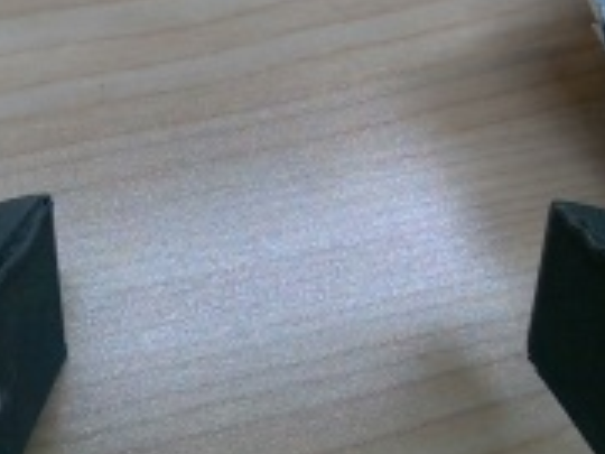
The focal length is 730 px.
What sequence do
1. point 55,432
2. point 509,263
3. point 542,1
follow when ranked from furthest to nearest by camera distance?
1. point 542,1
2. point 509,263
3. point 55,432

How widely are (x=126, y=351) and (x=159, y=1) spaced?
65 mm

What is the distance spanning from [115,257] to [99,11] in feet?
0.155

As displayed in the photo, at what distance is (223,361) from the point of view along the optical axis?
10.9 centimetres

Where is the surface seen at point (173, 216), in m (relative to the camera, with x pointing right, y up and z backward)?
(-0.021, 0.002, -0.117)

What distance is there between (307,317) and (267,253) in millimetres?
12

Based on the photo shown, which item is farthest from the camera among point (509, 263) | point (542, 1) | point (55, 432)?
point (542, 1)

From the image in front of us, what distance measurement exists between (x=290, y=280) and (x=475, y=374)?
0.107 ft

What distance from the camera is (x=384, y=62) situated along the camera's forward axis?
0.138m

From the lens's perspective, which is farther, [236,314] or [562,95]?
[562,95]

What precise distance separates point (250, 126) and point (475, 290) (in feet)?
0.154

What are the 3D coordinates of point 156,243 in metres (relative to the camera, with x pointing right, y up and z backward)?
(-0.023, -0.003, -0.114)

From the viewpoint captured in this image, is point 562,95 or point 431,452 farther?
point 562,95

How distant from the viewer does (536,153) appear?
0.447 feet

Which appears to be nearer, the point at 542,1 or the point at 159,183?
the point at 159,183

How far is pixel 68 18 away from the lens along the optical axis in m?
0.128

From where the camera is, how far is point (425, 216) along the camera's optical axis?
126mm

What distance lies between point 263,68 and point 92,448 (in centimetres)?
7.1

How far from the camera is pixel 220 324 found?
111 mm

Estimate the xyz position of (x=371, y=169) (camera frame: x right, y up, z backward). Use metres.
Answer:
(0.012, 0.010, -0.128)

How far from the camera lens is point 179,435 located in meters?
0.104

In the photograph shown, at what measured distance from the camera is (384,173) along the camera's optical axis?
5.04 inches

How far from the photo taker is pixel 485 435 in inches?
4.42
